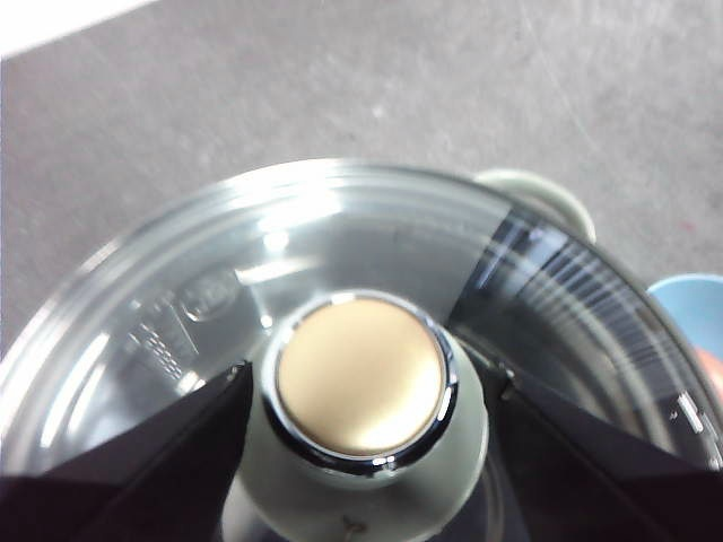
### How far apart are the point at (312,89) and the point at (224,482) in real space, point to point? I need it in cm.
~42.4cm

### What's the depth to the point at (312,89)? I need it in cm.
The depth is 47.6cm.

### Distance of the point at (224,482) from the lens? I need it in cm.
11.0cm, roughly.

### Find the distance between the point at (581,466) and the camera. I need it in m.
Maybe 0.086m.

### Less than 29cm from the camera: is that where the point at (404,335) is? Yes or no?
yes

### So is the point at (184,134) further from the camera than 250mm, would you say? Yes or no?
yes

